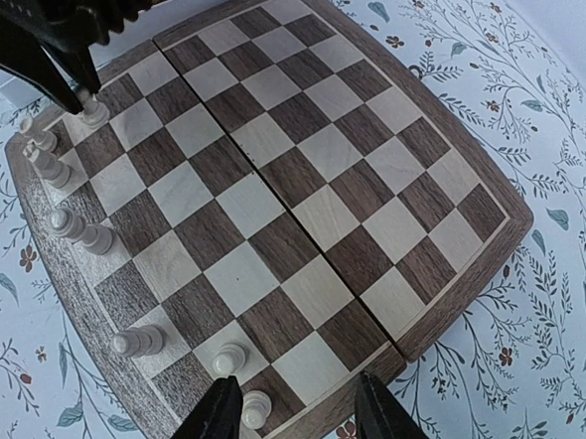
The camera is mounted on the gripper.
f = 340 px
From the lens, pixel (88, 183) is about 7.3 inches away.
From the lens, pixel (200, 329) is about 6.6 inches away.
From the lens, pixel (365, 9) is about 11.0 inches away.
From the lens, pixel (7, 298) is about 7.2 inches away.
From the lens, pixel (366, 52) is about 9.1 inches away.
